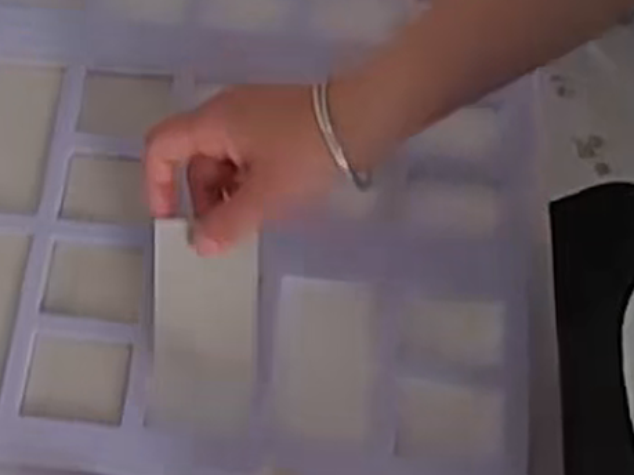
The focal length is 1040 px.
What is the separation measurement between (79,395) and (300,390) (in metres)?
0.117

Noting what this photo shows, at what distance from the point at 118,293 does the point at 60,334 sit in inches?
1.51

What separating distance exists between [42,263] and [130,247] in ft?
0.164

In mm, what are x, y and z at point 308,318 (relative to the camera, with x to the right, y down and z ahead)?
(-5, 44, 569)

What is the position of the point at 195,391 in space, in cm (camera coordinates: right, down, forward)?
(-6.5, 8.1, 54.8)

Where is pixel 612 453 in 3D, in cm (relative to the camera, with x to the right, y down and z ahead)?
(15.1, 11.1, 55.5)

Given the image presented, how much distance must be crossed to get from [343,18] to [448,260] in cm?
16.6

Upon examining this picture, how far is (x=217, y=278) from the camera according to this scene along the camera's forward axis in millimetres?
562

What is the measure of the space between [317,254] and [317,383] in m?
0.070

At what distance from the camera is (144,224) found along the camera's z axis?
57.9 cm

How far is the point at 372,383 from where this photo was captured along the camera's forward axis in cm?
56.3

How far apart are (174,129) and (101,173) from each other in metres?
0.092

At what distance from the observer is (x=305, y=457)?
548mm

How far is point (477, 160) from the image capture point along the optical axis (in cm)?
60.9

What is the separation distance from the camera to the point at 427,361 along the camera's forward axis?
564 mm

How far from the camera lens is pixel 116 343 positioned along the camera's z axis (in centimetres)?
55.6

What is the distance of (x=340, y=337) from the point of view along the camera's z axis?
568 mm

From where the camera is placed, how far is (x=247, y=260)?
566mm
